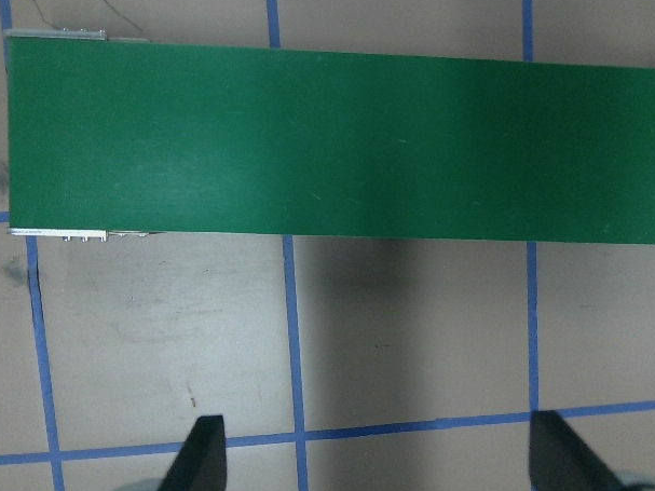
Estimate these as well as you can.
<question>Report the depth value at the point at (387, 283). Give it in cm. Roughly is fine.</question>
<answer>The depth is 49 cm.</answer>
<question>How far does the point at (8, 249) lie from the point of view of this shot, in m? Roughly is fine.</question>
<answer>The point at (8, 249) sits about 0.48 m away.</answer>
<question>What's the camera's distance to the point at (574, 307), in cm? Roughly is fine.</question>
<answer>The depth is 50 cm.</answer>
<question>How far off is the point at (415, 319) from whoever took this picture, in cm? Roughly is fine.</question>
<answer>The depth is 50 cm.</answer>
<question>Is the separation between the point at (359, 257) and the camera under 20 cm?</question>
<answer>No</answer>
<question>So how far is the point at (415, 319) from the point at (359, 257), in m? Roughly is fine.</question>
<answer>They're about 0.08 m apart.</answer>
